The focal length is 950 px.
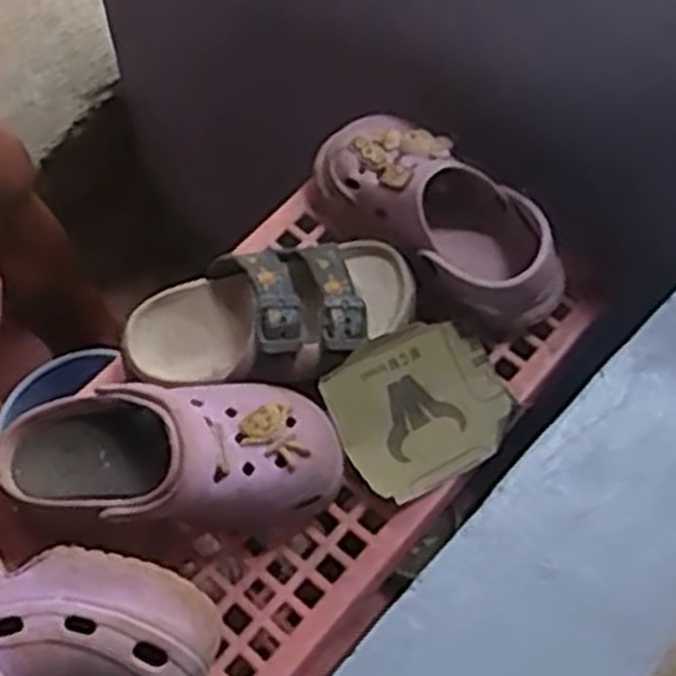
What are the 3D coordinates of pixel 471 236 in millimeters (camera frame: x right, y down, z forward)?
(92, -71, 671)

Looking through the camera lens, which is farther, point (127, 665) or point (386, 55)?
point (386, 55)

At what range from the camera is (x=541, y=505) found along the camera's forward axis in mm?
444

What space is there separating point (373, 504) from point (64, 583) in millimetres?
198

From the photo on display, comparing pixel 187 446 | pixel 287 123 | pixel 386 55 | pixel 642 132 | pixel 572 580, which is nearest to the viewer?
pixel 572 580

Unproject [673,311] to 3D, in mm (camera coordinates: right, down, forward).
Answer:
(168, -14, 493)

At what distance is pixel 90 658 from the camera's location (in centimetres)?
45.6

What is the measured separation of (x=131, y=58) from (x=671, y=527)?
84.4cm

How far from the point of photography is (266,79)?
95.8cm

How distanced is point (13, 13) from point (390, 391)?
910 mm

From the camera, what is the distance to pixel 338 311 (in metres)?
0.592

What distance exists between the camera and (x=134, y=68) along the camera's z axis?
1.081 m

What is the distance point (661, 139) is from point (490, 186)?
0.119 m

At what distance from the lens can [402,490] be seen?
0.577 meters

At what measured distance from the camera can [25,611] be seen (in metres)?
0.465

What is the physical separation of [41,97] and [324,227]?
67.4cm

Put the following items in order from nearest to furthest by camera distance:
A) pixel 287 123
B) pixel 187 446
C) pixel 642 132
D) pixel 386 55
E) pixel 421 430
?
pixel 187 446, pixel 421 430, pixel 642 132, pixel 386 55, pixel 287 123

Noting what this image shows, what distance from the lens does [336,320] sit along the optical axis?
0.592 meters

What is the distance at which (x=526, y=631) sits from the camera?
1.385ft

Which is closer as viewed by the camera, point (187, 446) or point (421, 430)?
point (187, 446)

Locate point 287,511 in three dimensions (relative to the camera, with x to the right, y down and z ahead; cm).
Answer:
(-3.0, 9.8, 54.1)

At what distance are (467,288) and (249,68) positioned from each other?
1.495 ft

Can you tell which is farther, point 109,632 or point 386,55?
point 386,55
